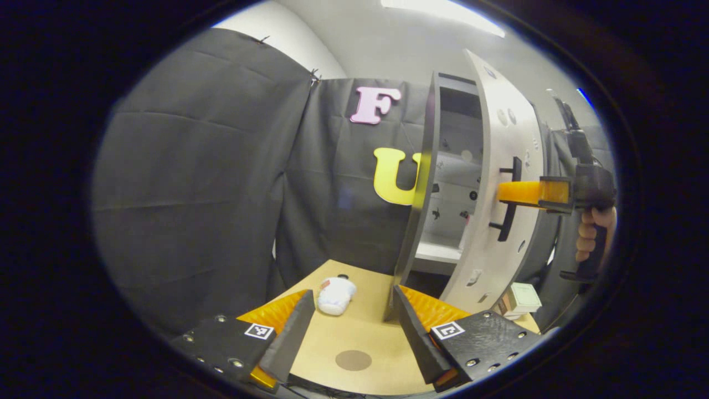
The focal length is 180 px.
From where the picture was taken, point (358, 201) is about 1.00 m away.
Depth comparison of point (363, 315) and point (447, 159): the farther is point (447, 159).
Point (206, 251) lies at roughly 0.62 m from the camera.
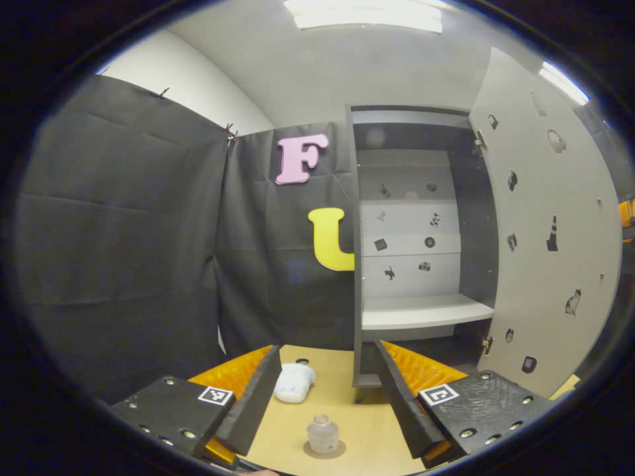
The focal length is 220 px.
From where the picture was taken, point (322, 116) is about 2.55 m away.
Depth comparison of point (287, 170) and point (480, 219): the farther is point (287, 170).
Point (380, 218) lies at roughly 0.77 m from the camera.
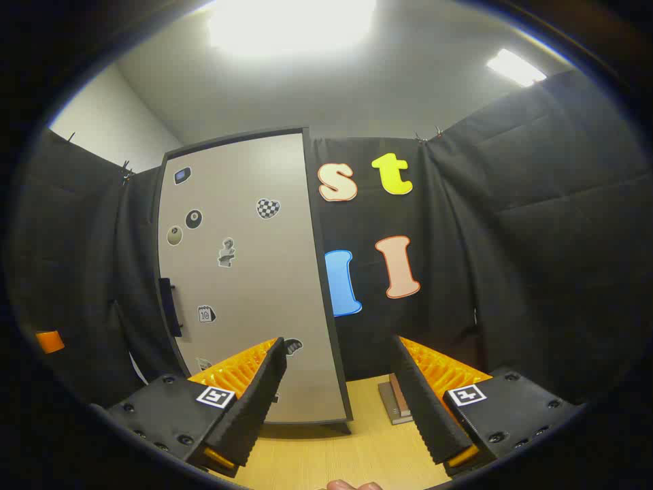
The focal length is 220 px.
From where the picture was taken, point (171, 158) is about 0.42 m away.
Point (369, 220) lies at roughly 0.98 m from the camera.
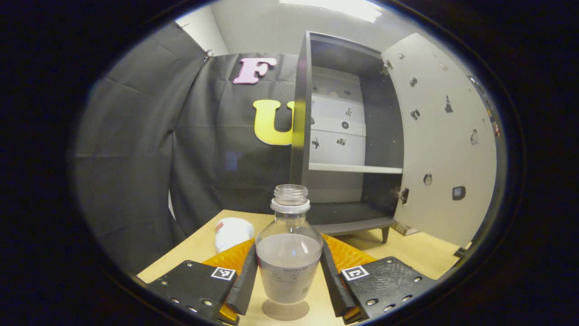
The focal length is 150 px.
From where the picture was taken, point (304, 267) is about 0.09 m away.
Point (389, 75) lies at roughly 0.41 m from the camera.
